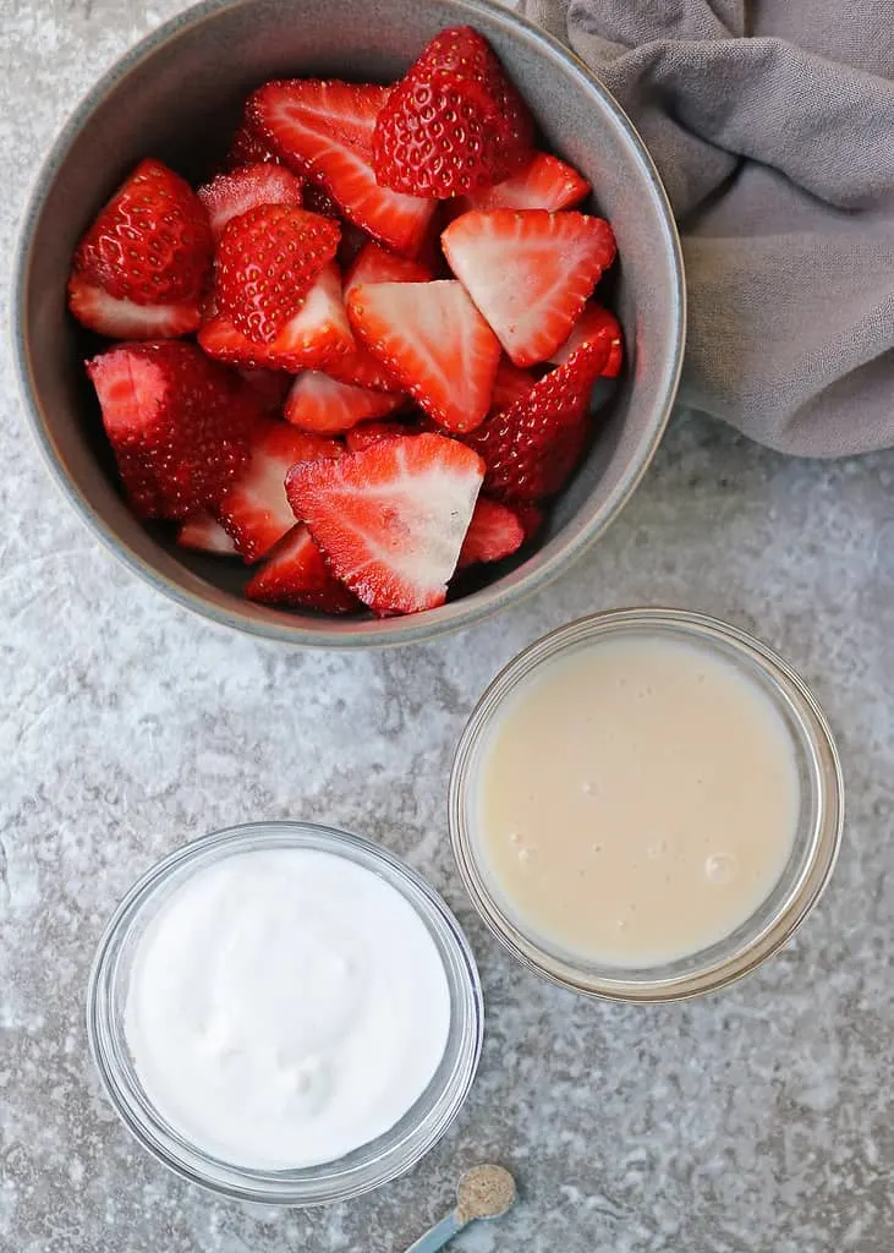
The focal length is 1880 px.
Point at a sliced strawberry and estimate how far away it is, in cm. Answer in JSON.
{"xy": [390, 518], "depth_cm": 40.0}
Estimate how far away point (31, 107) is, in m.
0.451
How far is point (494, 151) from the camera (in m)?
0.389
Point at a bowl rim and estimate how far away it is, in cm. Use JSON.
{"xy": [706, 959], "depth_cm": 44.6}
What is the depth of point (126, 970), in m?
0.452
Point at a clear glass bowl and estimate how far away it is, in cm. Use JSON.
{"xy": [357, 1160], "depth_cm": 45.4}
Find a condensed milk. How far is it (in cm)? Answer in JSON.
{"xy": [634, 799], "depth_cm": 43.9}
